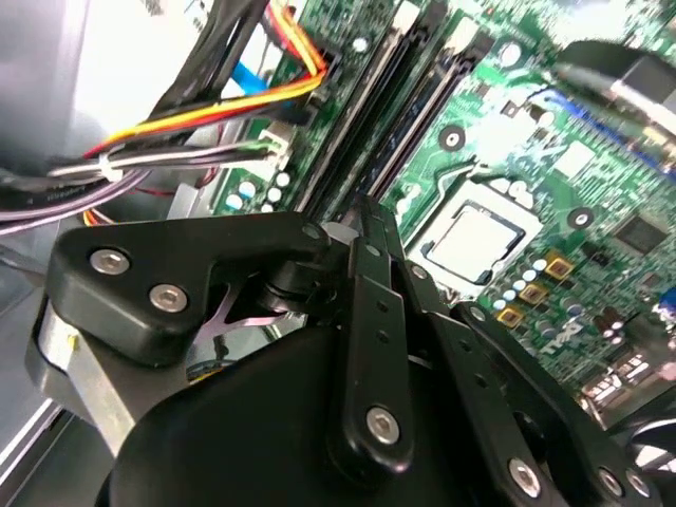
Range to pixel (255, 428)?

~61 millimetres

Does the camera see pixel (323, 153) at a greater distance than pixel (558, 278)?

no

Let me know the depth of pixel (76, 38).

~191 millimetres

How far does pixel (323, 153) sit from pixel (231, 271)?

~100 millimetres

